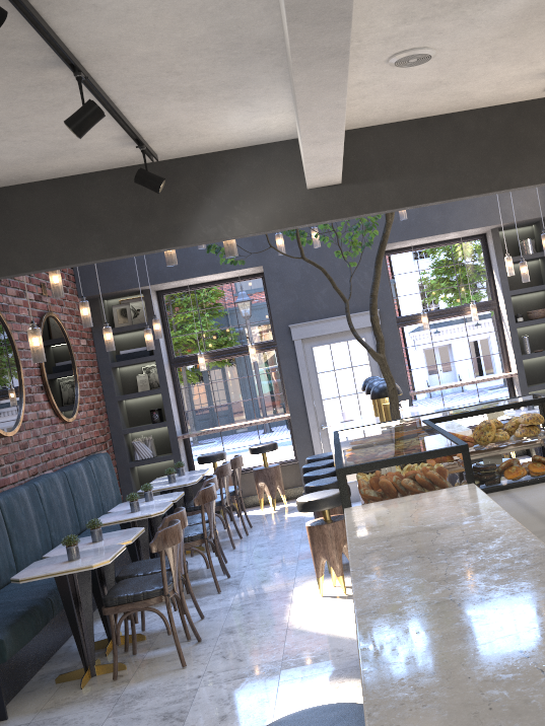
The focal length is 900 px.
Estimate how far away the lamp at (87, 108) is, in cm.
344.9
